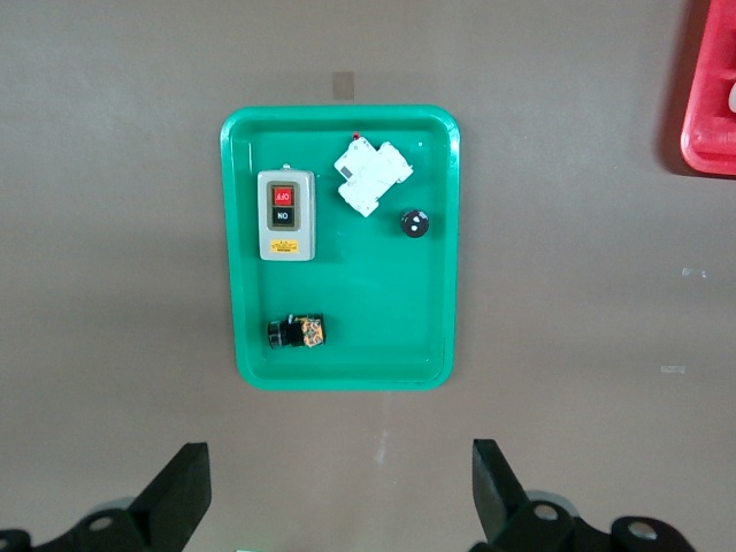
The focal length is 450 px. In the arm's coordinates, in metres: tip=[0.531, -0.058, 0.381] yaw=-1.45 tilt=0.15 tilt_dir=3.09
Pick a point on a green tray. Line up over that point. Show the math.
Green tray: at (382, 284)
Spot straight below the gripper: (371, 259)
Offset right in the image: about 0.013 m
Offset up in the image: about -0.032 m
Image right, in the arm's axes = (cos(yaw), sin(yaw)) = (cos(-1.45), sin(-1.45)) = (0.121, -0.993)
Image up, in the arm's axes = (-sin(yaw), cos(yaw)) = (0.993, 0.121)
Move = offset right * image right + offset up * image up = 0.013 * (0.121, -0.993) + (-0.032) * (0.993, 0.121) = (-0.030, -0.017) m
Goal = tip + move = (0.531, -0.058) + (-0.030, -0.017) = (0.501, -0.075) m
Distance to move = sqrt((-0.030)^2 + (-0.017)^2) = 0.034 m
Lined up already (within 0.02 m)? 0.034 >= 0.02, so no
